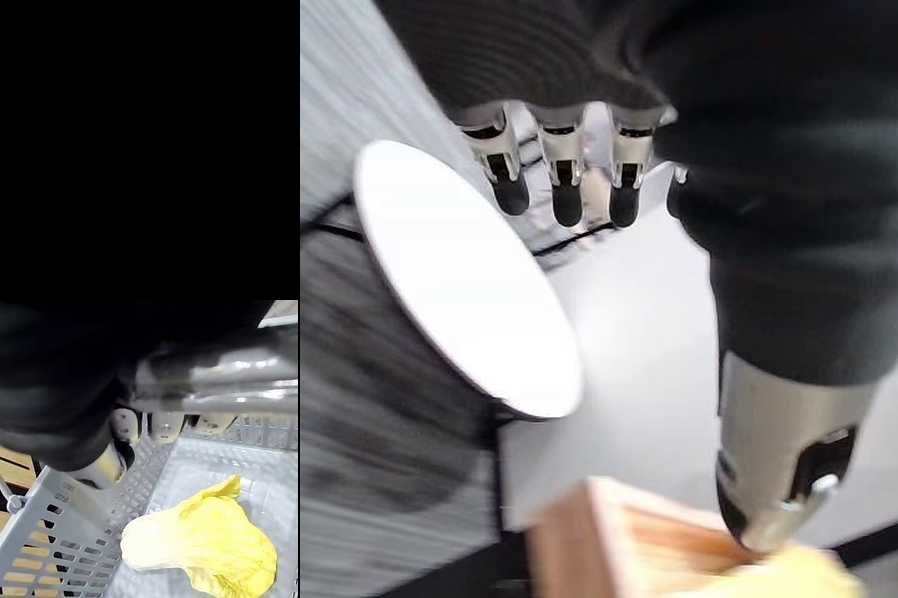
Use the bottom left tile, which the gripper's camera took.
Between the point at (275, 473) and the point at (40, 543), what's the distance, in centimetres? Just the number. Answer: 27.9
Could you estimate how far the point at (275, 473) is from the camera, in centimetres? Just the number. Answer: 29.3
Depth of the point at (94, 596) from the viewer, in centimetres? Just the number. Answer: 27.3
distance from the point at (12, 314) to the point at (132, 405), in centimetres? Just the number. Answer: 4.3
